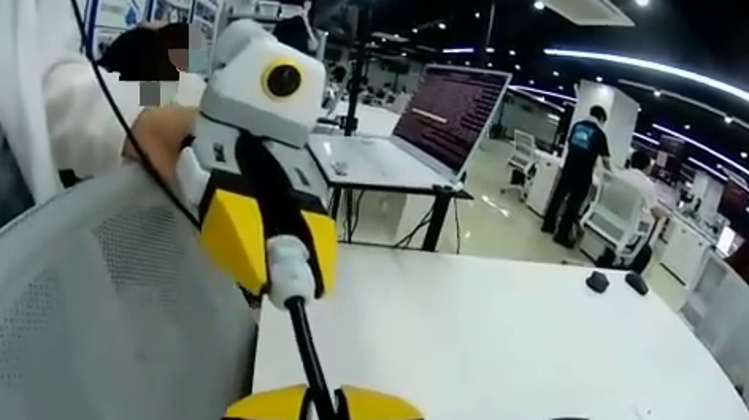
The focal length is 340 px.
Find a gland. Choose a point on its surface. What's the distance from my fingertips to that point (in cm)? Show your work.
Where the fingertips would meet: pixel (338, 392), depth ~ 12.5 cm
Gland: pixel (288, 274), depth ~ 13.4 cm
Forward = object depth - fingertip depth = 13.4 - 12.5 = 0.9 cm
Right of the fingertips ~ -2.0 cm
Down from the fingertips ~ -4.8 cm
Total distance = sqrt(forward**2 + right**2 + down**2) = sqrt(0.9**2 + (-2.0)**2 + (-4.8)**2) = 5.3 cm
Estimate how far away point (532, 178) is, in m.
3.637
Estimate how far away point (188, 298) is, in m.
0.292
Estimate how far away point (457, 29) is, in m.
4.005
